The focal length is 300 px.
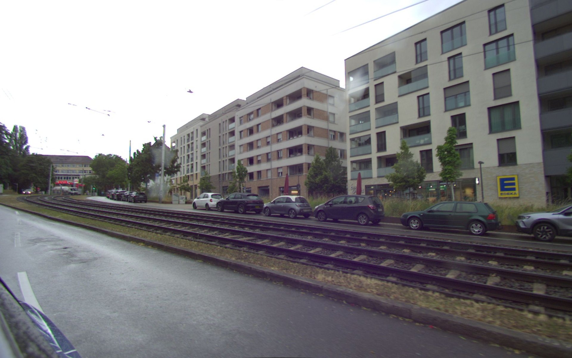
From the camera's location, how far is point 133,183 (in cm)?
5453

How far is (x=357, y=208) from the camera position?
16.0 metres

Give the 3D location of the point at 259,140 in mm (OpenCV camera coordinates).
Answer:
(-4215, -6688, 55438)

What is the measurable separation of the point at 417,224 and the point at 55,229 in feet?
49.6

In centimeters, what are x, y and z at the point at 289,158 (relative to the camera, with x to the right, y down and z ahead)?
(122, -316, 4891)

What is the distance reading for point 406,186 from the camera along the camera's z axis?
24600 millimetres

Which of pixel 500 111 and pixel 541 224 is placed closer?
pixel 541 224

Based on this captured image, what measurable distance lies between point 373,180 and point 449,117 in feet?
34.0

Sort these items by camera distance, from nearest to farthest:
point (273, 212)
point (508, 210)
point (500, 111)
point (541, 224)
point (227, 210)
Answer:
point (541, 224) → point (508, 210) → point (273, 212) → point (227, 210) → point (500, 111)

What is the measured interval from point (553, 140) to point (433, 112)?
9.67 m

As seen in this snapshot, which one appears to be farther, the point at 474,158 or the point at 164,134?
the point at 164,134

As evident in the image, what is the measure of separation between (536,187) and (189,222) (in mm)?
26280

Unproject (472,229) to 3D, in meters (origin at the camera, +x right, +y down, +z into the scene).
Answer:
(8.16, 2.15, 12.73)

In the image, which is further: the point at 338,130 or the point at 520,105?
the point at 338,130

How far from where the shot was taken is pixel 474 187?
3267cm

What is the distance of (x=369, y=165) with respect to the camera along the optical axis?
38431mm

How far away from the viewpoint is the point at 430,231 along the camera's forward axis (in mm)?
13619

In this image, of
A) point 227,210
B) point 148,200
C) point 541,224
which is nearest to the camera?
point 541,224

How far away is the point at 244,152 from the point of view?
59.0 meters

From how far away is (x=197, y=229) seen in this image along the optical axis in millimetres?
11791

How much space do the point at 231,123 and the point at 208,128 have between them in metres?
10.2

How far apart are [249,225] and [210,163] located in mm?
59501

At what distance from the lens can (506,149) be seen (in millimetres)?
25270
